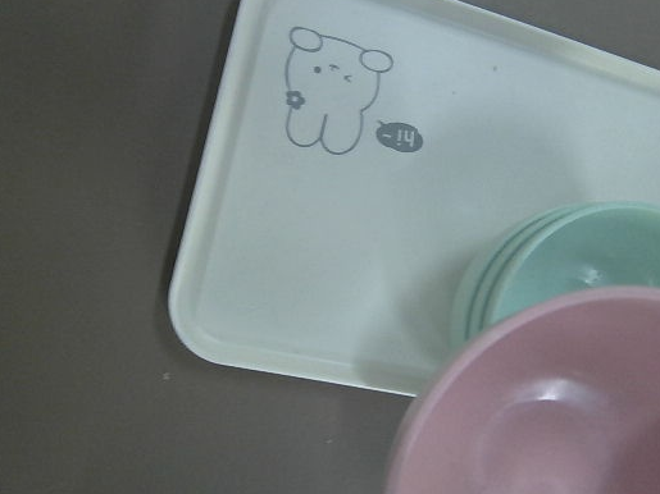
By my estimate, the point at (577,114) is 359 mm from the camera.
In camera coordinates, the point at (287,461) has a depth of 332 mm.
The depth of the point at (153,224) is 309 mm.
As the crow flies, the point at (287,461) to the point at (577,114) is 266 mm.
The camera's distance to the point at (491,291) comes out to 288 mm.
